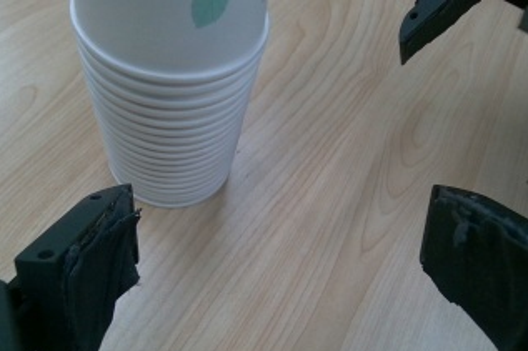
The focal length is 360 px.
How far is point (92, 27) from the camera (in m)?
0.12
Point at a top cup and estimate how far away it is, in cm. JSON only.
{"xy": [175, 42], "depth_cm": 11.0}
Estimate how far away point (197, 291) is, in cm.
18.2
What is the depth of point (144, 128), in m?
0.14
